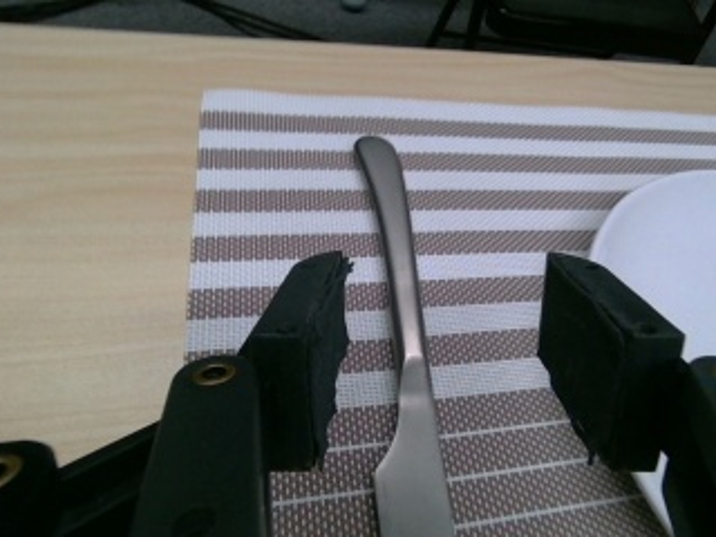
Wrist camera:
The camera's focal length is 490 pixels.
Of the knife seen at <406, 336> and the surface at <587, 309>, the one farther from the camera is the knife seen at <406, 336>.
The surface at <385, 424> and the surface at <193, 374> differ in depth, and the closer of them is the surface at <193, 374>.
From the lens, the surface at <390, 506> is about 14 centimetres away.
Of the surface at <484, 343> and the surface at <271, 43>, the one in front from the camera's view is the surface at <484, 343>.
